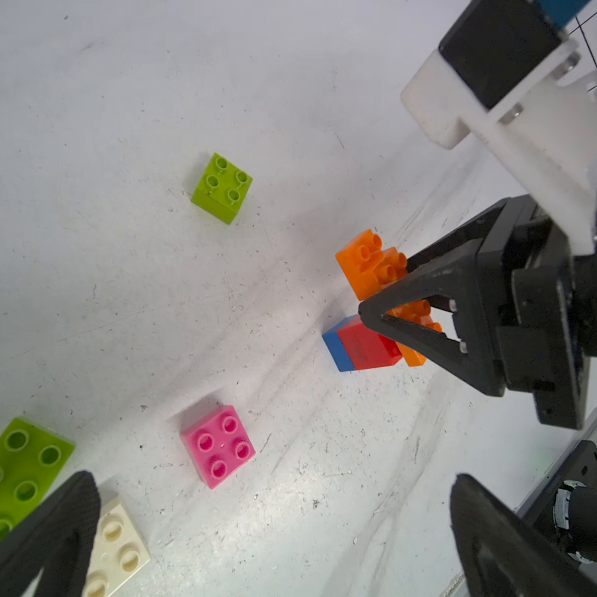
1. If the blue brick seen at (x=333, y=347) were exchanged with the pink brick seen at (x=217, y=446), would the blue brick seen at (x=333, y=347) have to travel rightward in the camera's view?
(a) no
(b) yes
a
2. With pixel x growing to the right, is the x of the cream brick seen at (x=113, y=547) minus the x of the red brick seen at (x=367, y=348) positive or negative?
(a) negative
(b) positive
a
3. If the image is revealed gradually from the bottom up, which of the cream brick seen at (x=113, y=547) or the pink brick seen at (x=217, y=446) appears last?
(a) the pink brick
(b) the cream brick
a
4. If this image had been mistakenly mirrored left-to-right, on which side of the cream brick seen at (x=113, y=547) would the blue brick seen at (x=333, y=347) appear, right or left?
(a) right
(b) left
b
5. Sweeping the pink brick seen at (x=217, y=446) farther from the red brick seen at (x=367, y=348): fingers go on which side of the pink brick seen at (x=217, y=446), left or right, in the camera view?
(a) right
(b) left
a
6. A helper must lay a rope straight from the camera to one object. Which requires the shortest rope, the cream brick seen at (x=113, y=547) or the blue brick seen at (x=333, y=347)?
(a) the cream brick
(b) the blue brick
a
